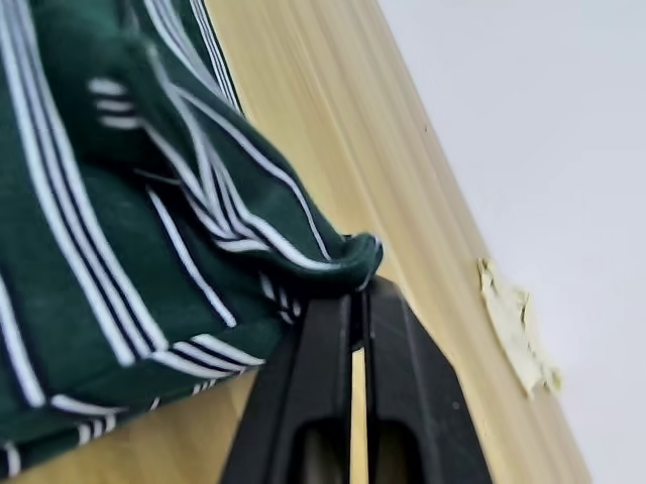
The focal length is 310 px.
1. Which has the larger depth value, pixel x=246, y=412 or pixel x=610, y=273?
pixel x=610, y=273
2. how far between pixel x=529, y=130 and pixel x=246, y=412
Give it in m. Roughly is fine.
0.66
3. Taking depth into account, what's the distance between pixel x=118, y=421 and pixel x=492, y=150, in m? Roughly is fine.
0.65
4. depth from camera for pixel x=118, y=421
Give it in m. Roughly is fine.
0.10
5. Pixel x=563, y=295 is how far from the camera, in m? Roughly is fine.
0.54
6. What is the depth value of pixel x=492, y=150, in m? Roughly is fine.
0.57
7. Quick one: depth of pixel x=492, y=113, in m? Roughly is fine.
0.56
